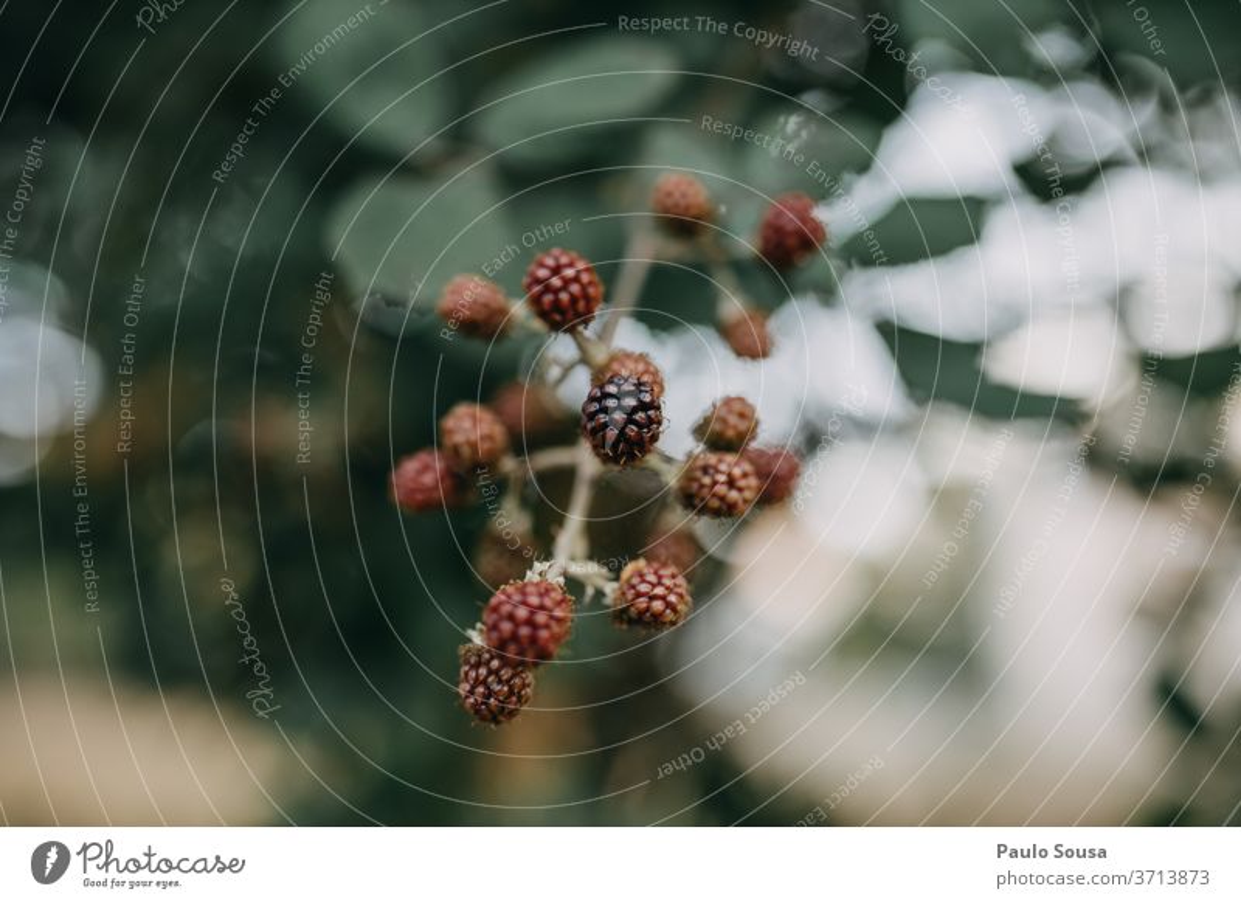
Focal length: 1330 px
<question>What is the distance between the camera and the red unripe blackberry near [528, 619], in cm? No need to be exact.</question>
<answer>24</answer>
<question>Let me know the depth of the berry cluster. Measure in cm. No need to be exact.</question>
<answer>25</answer>
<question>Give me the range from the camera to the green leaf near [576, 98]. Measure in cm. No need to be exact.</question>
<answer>29</answer>
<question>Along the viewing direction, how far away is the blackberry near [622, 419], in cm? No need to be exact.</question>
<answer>24</answer>
